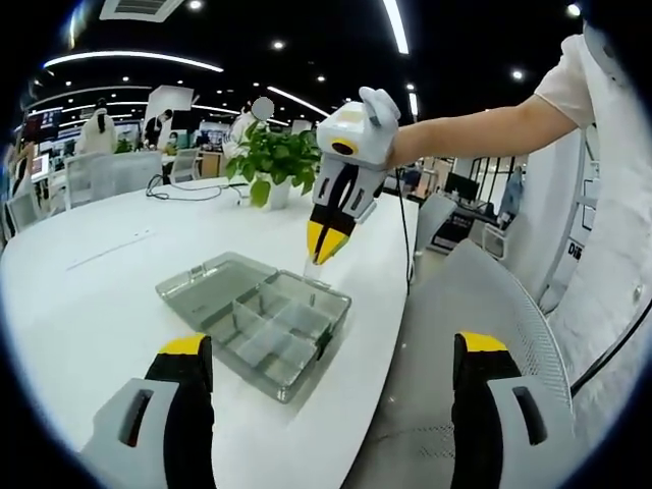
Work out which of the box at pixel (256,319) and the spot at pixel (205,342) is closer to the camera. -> the spot at pixel (205,342)
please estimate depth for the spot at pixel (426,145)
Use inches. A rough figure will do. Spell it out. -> ten inches
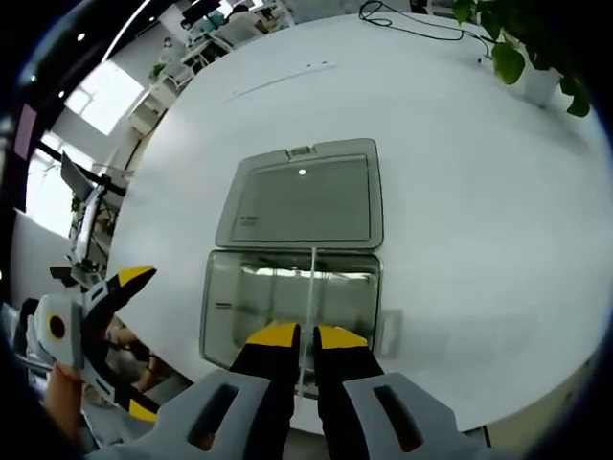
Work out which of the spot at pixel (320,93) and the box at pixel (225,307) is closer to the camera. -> the box at pixel (225,307)
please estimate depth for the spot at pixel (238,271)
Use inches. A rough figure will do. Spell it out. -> nine inches
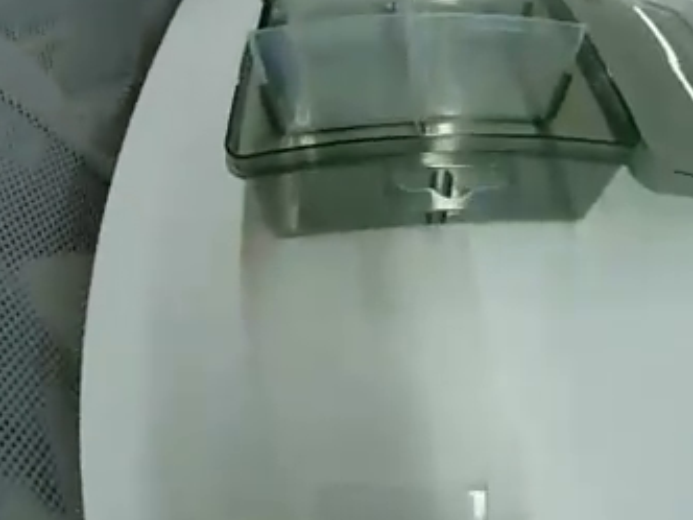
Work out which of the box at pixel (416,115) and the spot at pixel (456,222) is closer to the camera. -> the spot at pixel (456,222)
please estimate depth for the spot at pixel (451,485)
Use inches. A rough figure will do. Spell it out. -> four inches
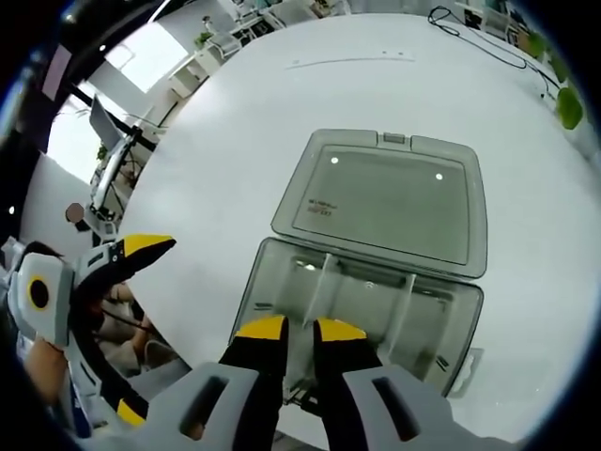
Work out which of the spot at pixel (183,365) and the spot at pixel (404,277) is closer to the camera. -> the spot at pixel (404,277)
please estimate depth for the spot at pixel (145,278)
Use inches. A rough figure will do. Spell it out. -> eleven inches
